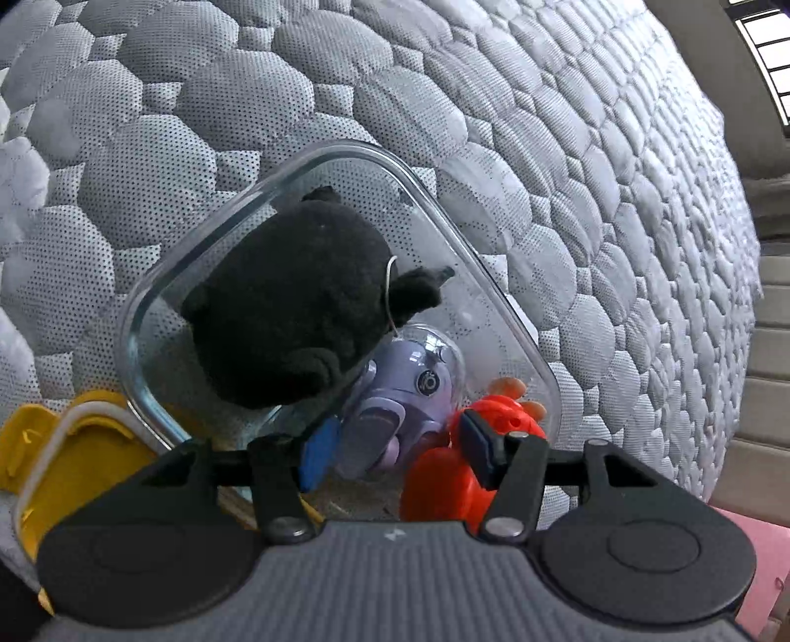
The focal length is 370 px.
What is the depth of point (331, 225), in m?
0.125
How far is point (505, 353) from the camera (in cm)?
22.9
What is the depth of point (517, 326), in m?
0.231
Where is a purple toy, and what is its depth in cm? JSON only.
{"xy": [396, 413], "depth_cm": 16.2}
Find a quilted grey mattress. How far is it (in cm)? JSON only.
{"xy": [561, 128], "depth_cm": 26.1}
